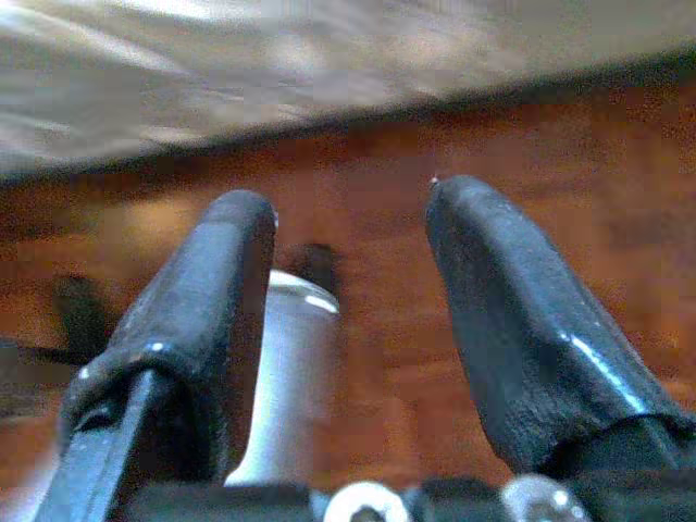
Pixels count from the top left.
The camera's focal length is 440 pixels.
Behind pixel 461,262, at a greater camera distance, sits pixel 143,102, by twenty-six centimetres.
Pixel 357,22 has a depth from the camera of thirty centimetres.
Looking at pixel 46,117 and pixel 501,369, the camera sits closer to pixel 501,369.
